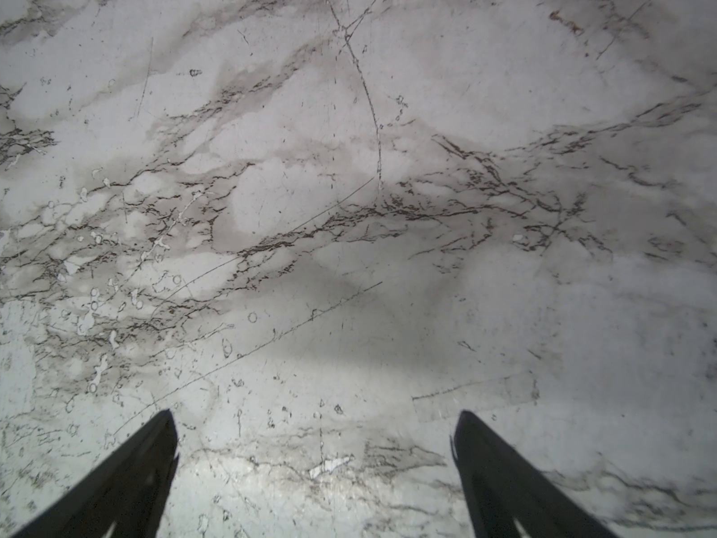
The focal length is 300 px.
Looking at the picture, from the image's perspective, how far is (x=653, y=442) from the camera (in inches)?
6.10

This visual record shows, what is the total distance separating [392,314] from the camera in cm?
16.4

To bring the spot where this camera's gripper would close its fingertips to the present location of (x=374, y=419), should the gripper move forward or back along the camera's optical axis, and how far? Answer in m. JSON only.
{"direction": "forward", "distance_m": 0.065}

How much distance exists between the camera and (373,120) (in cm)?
17.2

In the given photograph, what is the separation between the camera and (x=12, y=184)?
0.598ft

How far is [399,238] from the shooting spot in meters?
0.167

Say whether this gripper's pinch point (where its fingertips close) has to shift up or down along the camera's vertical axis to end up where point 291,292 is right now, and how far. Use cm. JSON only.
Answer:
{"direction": "up", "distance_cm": 3.5}

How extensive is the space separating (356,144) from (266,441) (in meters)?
0.162

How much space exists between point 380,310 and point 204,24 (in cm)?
20.7

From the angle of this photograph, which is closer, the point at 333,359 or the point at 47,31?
the point at 333,359

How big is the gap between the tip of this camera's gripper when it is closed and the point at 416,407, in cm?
7.9

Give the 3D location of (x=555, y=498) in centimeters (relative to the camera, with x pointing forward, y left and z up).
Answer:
(6.9, -3.9, -4.3)

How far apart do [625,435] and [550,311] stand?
0.187 feet

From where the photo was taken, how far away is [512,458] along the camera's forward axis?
79mm

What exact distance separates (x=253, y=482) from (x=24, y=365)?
169 mm

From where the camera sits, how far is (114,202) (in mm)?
177

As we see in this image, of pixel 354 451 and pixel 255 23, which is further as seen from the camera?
pixel 255 23

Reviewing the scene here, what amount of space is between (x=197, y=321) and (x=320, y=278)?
7.7cm

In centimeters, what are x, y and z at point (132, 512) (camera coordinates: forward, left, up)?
(7.2, 5.8, -5.8)

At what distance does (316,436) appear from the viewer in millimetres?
161

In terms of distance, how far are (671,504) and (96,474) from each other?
0.217m

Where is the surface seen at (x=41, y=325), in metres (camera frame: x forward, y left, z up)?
(0.173, 0.209, -0.035)

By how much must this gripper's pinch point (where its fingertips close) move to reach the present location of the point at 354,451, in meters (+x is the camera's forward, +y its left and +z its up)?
(0.064, -0.011, -0.040)

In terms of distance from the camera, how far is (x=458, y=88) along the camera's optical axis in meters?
0.171
